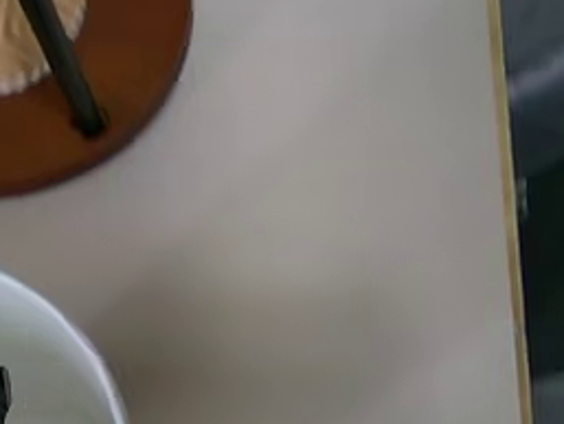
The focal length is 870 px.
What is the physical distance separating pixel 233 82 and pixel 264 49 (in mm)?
13

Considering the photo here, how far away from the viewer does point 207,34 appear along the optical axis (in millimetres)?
244

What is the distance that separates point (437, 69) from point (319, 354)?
0.272ft

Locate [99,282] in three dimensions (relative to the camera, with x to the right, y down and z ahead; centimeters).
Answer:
(-4.8, 1.8, 22.3)

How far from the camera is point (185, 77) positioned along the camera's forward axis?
0.789 ft

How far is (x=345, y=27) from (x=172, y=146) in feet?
0.19

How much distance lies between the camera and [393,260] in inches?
8.81

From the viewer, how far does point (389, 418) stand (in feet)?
0.69

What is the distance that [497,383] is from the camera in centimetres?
21.4

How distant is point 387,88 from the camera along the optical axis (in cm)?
23.9

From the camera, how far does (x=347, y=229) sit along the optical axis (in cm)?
22.6

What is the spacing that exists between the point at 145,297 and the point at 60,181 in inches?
1.50

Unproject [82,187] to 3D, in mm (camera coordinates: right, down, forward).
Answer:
(-54, -6, 231)

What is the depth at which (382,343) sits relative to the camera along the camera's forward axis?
0.712 ft

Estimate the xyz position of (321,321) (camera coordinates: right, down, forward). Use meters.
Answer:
(0.010, 0.028, 0.219)

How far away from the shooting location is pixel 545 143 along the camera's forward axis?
44.1 cm

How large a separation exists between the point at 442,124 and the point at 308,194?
4.0cm

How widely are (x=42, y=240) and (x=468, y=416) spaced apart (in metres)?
0.12
